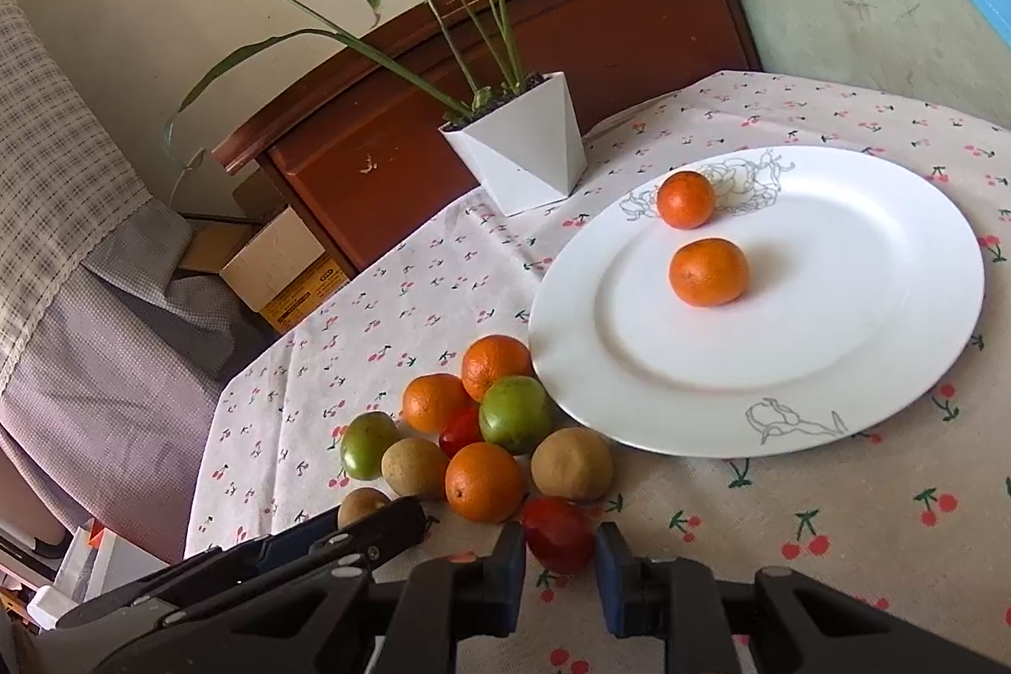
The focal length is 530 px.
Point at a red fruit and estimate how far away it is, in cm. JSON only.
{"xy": [559, 534], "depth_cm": 13.9}
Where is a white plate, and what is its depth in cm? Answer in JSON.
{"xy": [880, 332], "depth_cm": 16.0}
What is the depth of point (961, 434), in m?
0.132
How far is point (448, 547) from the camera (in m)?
0.194
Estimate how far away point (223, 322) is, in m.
0.499
